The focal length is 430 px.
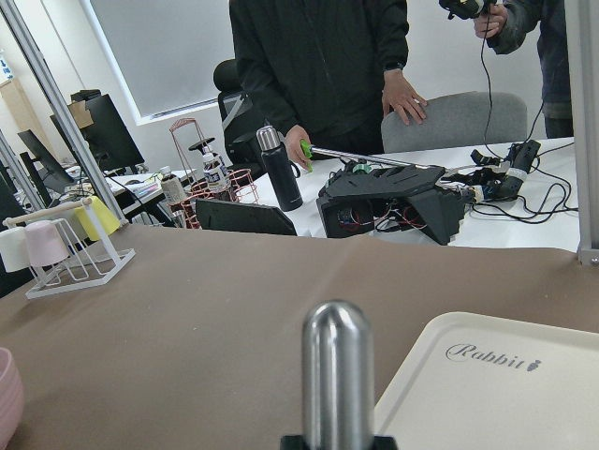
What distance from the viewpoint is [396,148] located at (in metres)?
1.44

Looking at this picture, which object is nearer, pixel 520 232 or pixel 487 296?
pixel 487 296

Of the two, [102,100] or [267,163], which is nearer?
[267,163]

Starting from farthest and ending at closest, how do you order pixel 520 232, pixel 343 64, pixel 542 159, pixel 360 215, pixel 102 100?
1. pixel 102 100
2. pixel 343 64
3. pixel 542 159
4. pixel 360 215
5. pixel 520 232

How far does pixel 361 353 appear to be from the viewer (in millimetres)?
116

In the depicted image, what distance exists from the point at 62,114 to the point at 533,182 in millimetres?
1167

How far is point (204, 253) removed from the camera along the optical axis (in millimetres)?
909

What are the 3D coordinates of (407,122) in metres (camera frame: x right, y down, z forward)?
(0.346, -0.328, 1.402)

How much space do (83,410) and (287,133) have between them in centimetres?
114.5

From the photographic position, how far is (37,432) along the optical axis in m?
0.55

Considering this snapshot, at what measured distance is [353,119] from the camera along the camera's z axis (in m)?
1.53

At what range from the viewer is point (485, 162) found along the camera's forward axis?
0.94m

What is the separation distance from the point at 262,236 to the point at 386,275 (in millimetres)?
335

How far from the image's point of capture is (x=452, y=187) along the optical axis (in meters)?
0.86

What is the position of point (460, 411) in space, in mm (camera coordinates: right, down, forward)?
(144, 169, 390)

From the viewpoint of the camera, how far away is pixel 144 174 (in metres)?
2.41

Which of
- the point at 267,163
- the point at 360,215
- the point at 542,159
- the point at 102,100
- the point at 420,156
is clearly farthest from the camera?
the point at 102,100

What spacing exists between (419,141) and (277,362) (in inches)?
41.32

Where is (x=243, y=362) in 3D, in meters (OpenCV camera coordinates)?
(-0.072, 0.177, 0.552)

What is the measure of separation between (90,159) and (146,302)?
59.6 centimetres

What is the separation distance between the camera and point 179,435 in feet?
1.56

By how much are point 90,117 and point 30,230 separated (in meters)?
1.18
